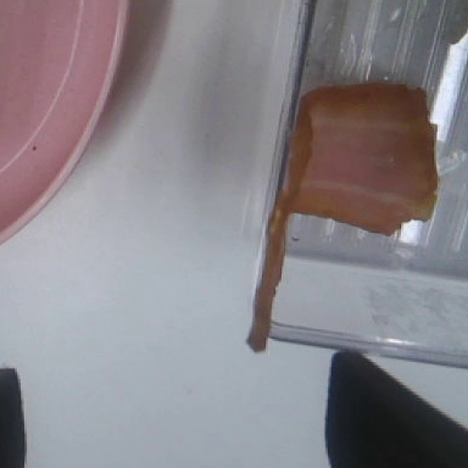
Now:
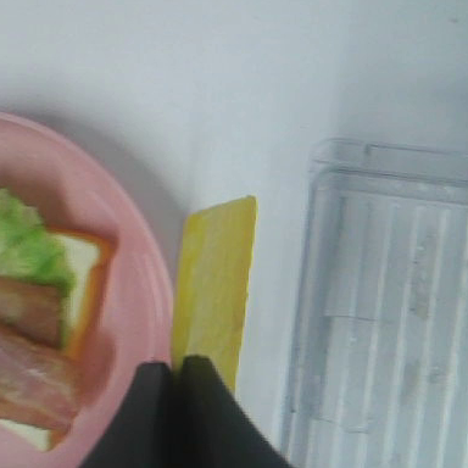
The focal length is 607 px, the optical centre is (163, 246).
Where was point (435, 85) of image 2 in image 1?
out of view
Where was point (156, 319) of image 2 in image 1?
out of view
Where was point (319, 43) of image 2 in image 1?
out of view
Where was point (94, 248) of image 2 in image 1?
out of view
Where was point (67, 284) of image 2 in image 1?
out of view
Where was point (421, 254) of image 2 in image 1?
out of view
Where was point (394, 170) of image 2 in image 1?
out of view
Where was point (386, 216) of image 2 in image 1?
out of view
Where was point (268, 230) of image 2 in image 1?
out of view
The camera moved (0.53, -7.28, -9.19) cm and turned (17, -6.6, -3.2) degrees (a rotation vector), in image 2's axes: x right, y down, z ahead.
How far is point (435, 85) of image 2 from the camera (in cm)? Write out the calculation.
Match in image 1: out of view, so can't triangulate
Depth ≈ 27.2 cm
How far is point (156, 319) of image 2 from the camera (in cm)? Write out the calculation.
Match in image 1: out of view, so can't triangulate
Depth ≈ 28.7 cm
